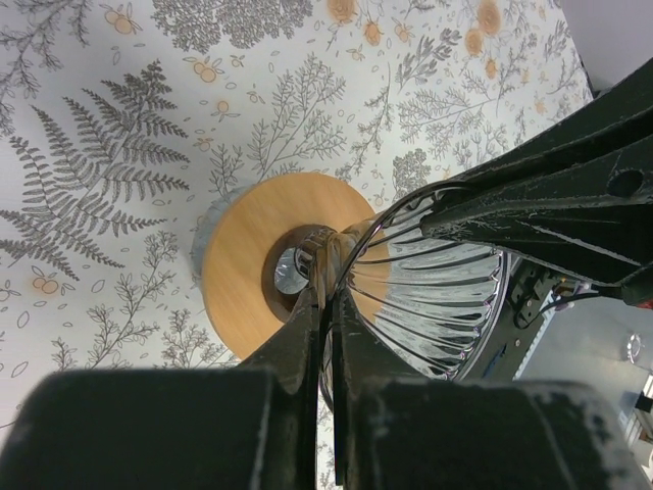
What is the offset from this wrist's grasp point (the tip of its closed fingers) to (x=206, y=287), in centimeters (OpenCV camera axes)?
(-6.2, 0.1, 5.3)

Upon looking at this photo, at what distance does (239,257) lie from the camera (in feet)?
0.687

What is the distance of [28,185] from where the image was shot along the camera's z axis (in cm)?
24.4

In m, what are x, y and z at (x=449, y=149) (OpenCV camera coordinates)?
(0.128, -0.106, 0.437)

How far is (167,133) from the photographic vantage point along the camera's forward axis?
28.4 centimetres

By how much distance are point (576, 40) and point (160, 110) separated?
22.53 inches

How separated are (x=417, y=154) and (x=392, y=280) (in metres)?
0.231

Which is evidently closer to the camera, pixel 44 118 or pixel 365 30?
pixel 44 118

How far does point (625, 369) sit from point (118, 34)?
90.9 cm

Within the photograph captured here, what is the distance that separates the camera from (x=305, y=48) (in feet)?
1.098

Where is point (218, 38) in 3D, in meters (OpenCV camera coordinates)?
(-0.085, -0.155, 0.296)

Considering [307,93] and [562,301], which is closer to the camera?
[307,93]

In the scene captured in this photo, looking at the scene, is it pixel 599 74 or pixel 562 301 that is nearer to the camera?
pixel 562 301

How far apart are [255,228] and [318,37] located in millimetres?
214

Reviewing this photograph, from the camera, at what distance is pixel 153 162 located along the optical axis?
281mm

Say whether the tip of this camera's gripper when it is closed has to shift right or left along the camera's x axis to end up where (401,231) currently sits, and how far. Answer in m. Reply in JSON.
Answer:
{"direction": "right", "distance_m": 0.035}

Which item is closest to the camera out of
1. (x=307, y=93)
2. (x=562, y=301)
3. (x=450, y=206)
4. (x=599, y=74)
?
(x=450, y=206)

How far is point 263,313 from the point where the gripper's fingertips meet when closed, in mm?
81

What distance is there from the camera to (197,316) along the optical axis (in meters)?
0.308

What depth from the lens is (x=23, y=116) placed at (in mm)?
240

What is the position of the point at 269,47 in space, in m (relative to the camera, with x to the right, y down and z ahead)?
(-0.050, -0.159, 0.318)

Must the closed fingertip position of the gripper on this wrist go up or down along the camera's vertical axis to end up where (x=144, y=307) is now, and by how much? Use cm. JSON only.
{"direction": "down", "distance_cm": 2.5}

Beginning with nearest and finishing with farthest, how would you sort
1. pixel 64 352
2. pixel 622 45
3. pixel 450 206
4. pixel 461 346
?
pixel 450 206 → pixel 461 346 → pixel 64 352 → pixel 622 45

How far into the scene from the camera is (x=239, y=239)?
209mm

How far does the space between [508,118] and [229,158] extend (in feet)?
1.167

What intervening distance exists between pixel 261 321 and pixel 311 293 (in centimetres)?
8.9

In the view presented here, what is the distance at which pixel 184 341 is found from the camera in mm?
304
